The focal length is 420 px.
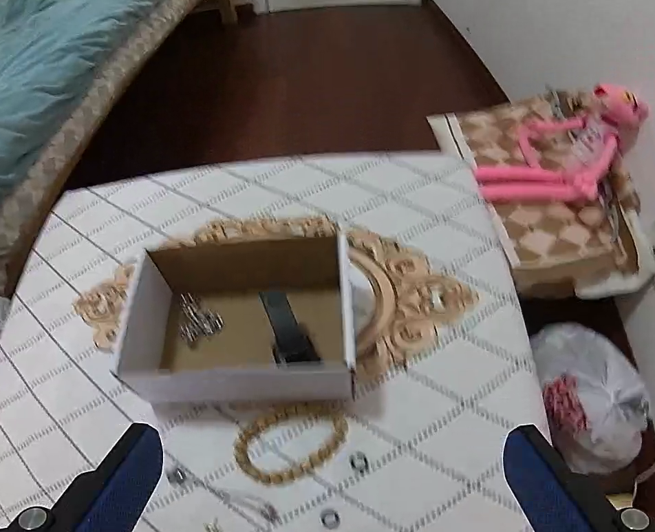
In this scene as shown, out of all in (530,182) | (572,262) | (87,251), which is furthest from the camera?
(530,182)

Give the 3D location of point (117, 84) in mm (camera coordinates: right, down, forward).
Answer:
(-488, -439, 850)

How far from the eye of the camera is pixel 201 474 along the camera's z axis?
0.984 feet

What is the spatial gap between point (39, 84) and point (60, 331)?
0.529 meters

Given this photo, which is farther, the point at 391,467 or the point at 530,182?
the point at 530,182

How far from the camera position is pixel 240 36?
1926 mm

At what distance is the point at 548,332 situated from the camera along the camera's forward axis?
0.748 metres

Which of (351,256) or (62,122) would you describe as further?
(62,122)

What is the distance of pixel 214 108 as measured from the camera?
1.477m

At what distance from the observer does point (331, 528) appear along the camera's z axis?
0.885 feet

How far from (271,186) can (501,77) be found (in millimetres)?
1183

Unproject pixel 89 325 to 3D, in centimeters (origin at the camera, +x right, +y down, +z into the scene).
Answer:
(-25.1, 5.8, 39.5)

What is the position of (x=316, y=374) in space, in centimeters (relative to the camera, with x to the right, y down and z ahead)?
(-0.8, 7.4, 28.2)

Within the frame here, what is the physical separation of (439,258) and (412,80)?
1.331 m

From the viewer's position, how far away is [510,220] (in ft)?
2.459

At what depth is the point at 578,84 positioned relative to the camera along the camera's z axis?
0.816 metres

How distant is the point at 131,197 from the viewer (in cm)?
51.2

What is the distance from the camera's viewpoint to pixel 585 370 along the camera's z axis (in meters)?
0.622

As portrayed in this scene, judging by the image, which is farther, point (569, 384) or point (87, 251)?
point (569, 384)

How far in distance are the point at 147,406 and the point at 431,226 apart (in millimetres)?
332

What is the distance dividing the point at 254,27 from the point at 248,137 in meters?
1.086

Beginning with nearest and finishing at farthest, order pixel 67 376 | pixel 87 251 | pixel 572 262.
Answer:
pixel 67 376, pixel 87 251, pixel 572 262
